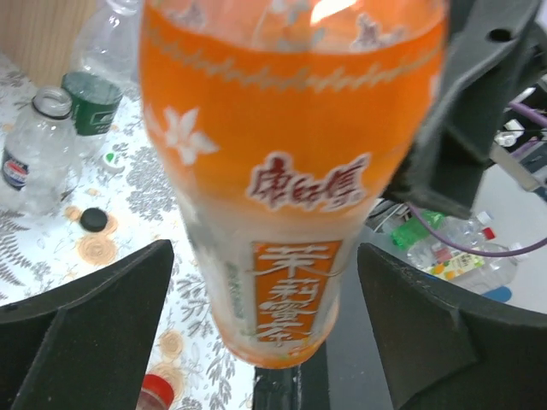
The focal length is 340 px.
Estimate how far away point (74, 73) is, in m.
0.376
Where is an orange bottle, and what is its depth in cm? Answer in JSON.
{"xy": [287, 106], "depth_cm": 5.1}
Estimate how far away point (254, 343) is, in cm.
14.5
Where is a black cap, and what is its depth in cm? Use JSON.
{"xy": [94, 219], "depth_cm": 40.6}
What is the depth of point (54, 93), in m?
0.299
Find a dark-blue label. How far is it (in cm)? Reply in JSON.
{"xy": [14, 170], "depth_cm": 32.0}
